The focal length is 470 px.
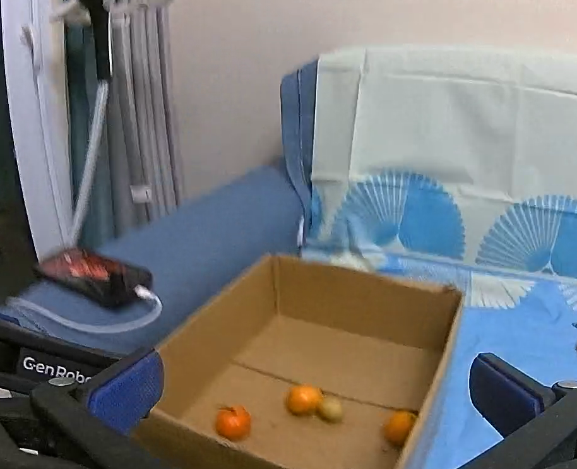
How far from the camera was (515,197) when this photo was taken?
0.812 m

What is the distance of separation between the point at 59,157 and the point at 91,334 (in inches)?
35.01

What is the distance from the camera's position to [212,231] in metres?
0.746

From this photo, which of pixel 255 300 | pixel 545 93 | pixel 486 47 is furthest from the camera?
pixel 486 47

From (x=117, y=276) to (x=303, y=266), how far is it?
265 mm

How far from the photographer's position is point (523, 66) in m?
0.770

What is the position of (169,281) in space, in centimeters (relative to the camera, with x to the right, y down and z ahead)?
(-15.6, 6.0, 60.3)

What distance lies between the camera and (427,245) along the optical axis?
89.7 centimetres

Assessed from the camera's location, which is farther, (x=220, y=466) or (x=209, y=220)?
(x=209, y=220)

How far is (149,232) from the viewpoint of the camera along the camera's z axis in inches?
28.04

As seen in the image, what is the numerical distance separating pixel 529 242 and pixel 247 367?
22.55 inches

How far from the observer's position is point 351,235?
945 mm

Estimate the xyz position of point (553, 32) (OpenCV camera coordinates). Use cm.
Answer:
(54.6, -42.8, 80.9)

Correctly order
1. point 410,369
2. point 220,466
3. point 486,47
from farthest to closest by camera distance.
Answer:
point 486,47 → point 410,369 → point 220,466

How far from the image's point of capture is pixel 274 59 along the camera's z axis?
112.4 cm

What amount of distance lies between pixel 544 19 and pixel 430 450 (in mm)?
855

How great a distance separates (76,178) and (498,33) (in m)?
1.060

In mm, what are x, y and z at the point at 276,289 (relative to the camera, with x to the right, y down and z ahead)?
(-18, 83, 716)

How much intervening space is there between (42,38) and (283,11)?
65.2 cm

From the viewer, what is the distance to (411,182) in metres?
0.886

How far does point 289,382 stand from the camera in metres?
0.585

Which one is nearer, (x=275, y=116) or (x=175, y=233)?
(x=175, y=233)

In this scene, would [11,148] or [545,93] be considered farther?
[11,148]
